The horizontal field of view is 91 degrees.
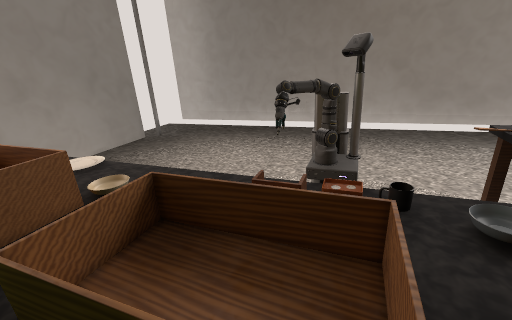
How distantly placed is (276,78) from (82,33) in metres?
4.135

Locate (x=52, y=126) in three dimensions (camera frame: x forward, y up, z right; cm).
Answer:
(408.6, 54.7, -332.5)

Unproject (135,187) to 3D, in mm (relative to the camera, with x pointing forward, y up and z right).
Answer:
(901, -99, -434)

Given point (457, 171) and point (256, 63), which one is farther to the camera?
point (256, 63)

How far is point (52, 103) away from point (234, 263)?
4.778m

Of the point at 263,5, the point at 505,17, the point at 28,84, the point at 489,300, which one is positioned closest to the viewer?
the point at 489,300

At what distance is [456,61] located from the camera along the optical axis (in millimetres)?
5032

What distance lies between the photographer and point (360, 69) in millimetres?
1398

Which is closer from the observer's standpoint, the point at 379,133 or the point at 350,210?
the point at 350,210

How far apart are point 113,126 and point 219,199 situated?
201.94 inches

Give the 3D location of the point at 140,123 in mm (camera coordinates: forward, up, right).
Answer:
(5748, 839, -2655)

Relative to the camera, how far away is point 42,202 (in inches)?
41.35

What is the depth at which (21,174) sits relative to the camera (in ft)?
3.204

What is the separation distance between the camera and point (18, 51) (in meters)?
3.610

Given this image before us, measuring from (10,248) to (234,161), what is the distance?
3.408m

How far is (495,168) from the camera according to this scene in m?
2.166

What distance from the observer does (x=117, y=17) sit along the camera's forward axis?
501.5 cm

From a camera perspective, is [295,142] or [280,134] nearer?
[295,142]

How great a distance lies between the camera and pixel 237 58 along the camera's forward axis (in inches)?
262.12

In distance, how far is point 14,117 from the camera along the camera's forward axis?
3624 mm

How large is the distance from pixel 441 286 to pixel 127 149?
532.5 centimetres

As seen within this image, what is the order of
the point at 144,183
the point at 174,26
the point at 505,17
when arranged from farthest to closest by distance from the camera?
1. the point at 174,26
2. the point at 505,17
3. the point at 144,183

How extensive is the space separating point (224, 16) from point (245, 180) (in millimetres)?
6344
